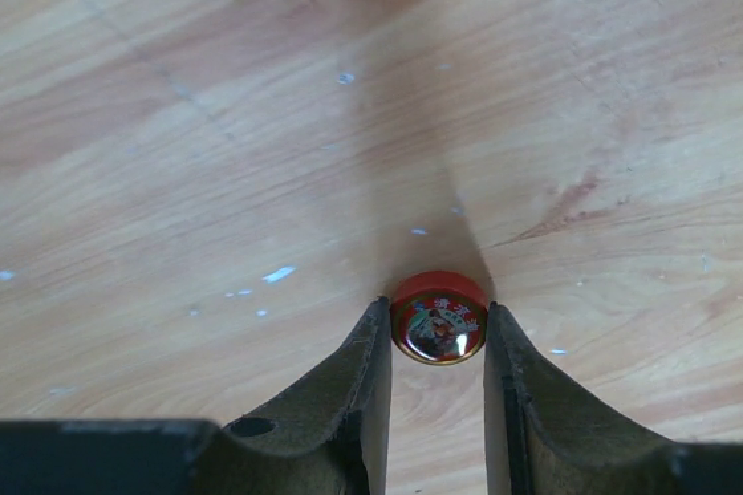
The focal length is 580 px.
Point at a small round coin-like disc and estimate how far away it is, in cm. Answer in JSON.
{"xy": [441, 297], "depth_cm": 14.1}
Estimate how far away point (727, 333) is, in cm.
15.9
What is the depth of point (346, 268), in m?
0.147
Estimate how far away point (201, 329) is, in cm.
15.6
